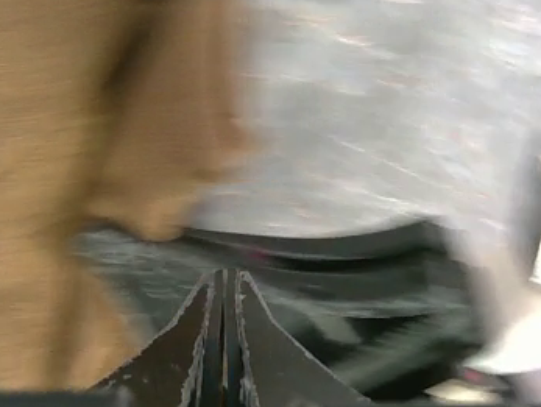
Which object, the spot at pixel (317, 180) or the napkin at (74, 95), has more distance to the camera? I think the spot at pixel (317, 180).
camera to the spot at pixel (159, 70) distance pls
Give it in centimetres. It's roughly 20.2 centimetres from the lens.
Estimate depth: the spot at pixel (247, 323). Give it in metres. 0.107 metres from the camera.
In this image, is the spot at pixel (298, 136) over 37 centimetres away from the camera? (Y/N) N
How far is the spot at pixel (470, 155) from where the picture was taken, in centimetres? Around 37.4 centimetres.
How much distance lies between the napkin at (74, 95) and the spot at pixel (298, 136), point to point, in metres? About 0.114 metres, straight-line.
